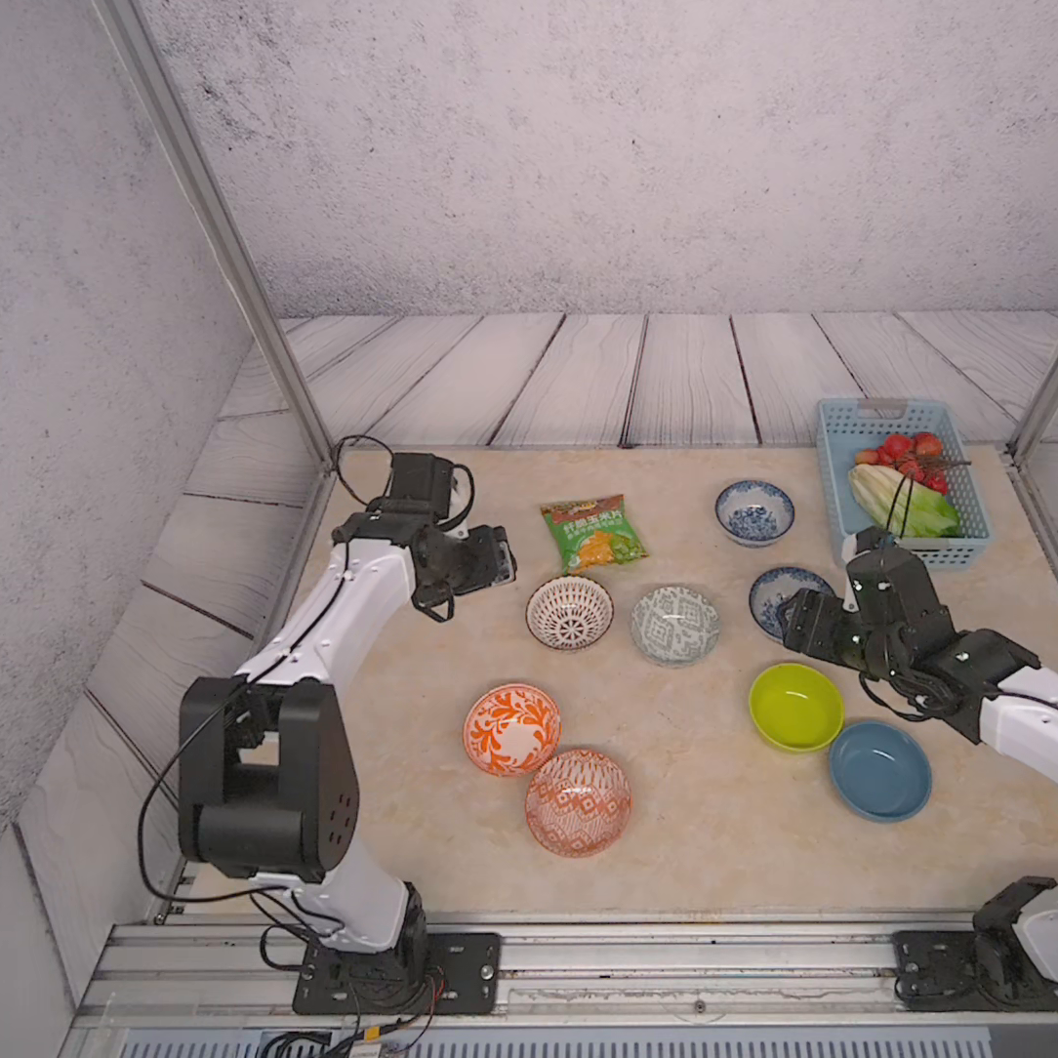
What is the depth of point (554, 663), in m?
0.983
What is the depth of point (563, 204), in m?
0.959
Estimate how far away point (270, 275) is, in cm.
102.7
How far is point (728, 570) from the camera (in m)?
1.074
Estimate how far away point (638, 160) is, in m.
0.918
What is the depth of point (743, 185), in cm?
94.2
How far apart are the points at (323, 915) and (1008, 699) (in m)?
0.529
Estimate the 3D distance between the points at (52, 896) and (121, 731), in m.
0.155
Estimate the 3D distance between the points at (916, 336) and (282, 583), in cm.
103.3
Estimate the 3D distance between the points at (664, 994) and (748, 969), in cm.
9.1
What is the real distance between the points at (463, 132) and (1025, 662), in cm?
82.9
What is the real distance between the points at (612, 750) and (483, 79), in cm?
80.8
